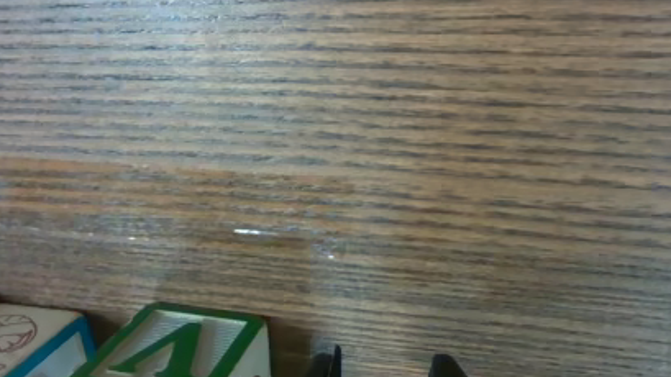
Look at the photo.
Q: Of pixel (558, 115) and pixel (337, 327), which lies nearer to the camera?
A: pixel (558, 115)
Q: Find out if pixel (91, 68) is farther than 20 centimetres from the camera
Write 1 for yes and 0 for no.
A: 0
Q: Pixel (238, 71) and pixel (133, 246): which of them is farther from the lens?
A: pixel (133, 246)
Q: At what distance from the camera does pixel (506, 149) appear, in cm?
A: 9.4
